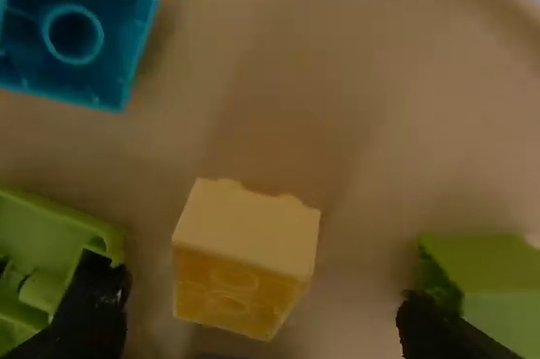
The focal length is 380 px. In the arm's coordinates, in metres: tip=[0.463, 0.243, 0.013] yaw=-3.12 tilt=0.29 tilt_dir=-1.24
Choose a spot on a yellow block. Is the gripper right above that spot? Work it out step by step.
Yellow block: at (244, 253)
Spot straight below the gripper: (259, 310)
Offset right in the picture ≈ -0.003 m
Offset up in the picture ≈ 0.018 m
Picture right, in the arm's axes = (cos(yaw), sin(yaw)) = (cos(-3.12), sin(-3.12)) = (-1.000, -0.022)
Picture up, in the arm's axes = (-sin(yaw), cos(yaw)) = (0.022, -1.000)
Move = offset right × picture right + offset up × picture up = -0.003 × (-1.000, -0.022) + 0.018 × (0.022, -1.000) = (0.003, -0.018) m
New position = tip + move = (0.463, 0.243) + (0.003, -0.018) = (0.466, 0.225) m
Distance to move = √(0.003² + (-0.018)²) = 0.018 m
Lined up (within 0.02 m)? 0.018 < 0.02, so yes
